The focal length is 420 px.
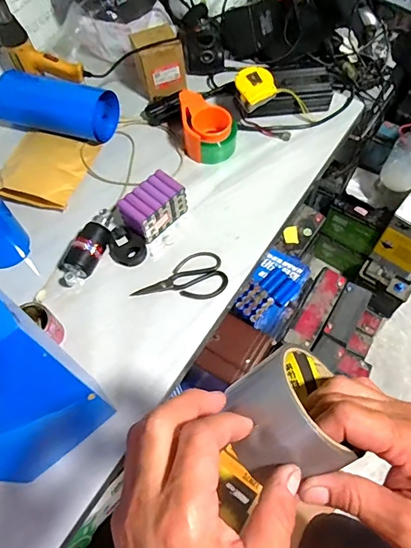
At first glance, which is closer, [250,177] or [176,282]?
[176,282]

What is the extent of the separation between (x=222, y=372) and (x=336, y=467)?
58.2 centimetres

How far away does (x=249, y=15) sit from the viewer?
0.94 metres

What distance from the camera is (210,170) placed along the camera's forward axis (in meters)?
0.87

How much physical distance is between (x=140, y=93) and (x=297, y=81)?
351 mm

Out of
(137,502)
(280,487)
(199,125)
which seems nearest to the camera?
(137,502)

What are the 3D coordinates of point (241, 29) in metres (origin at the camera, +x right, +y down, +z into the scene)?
(0.082, -0.556, 0.962)

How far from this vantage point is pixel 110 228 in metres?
0.78

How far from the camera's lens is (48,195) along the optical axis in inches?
31.53

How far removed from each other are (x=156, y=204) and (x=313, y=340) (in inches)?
23.58

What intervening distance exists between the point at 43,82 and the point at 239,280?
60.3cm

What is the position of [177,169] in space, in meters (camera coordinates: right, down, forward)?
(-0.057, -0.214, 0.867)

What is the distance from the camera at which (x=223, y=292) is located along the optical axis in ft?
2.44

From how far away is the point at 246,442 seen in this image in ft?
0.94

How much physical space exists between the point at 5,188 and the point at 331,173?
0.87m

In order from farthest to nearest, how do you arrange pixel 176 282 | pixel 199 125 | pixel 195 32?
pixel 195 32, pixel 199 125, pixel 176 282

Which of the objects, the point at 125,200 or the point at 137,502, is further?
the point at 125,200

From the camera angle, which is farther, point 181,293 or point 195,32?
point 195,32

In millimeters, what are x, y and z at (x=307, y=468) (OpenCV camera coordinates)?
(67, 129, 280)

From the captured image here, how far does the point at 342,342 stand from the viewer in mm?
1091

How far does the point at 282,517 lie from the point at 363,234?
1.22 meters

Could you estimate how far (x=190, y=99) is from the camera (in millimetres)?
850

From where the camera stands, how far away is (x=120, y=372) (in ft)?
2.18
